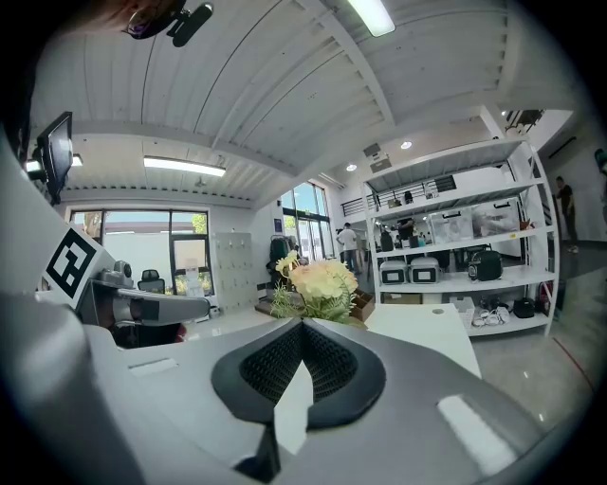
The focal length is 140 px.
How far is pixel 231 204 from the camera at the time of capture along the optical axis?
3341mm

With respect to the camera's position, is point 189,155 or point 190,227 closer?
point 189,155

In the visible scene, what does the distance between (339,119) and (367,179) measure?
1.032 m

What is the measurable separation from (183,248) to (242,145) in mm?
2598

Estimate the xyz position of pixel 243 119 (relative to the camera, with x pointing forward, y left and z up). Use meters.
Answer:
(1.331, 0.734, 1.550)

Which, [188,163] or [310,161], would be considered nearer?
[188,163]

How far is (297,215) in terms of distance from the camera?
5.374 metres

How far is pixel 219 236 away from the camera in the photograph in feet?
9.057

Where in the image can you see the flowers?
[321, 281]

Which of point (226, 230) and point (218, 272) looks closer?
point (218, 272)

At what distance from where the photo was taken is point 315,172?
8.116 feet

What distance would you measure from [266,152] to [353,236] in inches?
121.39

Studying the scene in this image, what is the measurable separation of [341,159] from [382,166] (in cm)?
89.0

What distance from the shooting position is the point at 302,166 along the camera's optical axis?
2.537m

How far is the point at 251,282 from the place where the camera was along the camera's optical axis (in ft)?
10.454

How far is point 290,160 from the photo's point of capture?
7.740 feet

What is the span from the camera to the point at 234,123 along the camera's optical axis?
4.426ft

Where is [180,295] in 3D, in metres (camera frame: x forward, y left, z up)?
(2.508, 2.720, -1.077)
